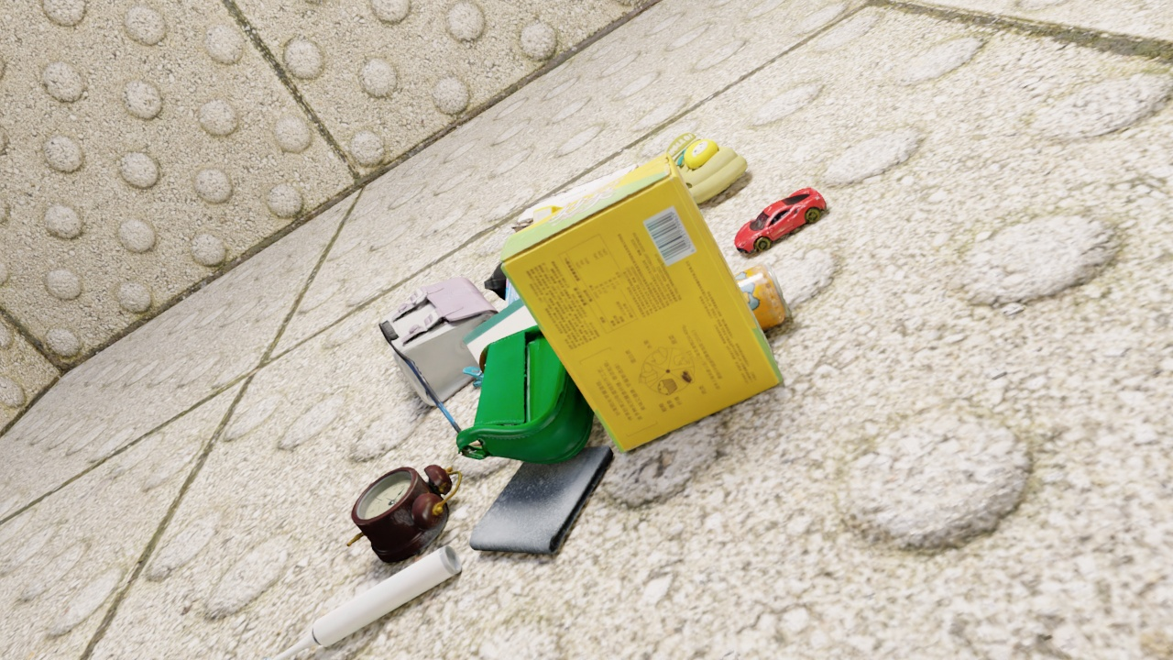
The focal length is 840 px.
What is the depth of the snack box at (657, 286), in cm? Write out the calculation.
Endpoints: (582, 200), (699, 420)
True span ≈ 20.9 cm
Span in the image = √((699 - 582)² + (420 - 200)²) = 249 px
Distance from the camera = focal length × true span / span in the image = 840 × 20.9 / 249 = 70.5 cm
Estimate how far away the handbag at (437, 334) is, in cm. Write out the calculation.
Endpoints: (404, 378), (491, 304)
True span ≈ 15.2 cm
Span in the image = √((491 - 404)² + (378 - 304)²) = 114 px
Distance from the camera = focal length × true span / span in the image = 840 × 15.2 / 114 = 112.0 cm
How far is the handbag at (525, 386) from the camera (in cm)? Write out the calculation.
Endpoints: (533, 326), (533, 462)
True span ≈ 12.7 cm
Span in the image = 462 - 326 = 136 px
Distance from the camera = focal length × true span / span in the image = 840 × 12.7 / 136 = 78.4 cm
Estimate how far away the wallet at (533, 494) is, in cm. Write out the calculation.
Endpoints: (471, 546), (611, 450)
True span ≈ 14.9 cm
Span in the image = √((611 - 471)² + (546 - 450)²) = 170 px
Distance from the camera = focal length × true span / span in the image = 840 × 14.9 / 170 = 73.6 cm
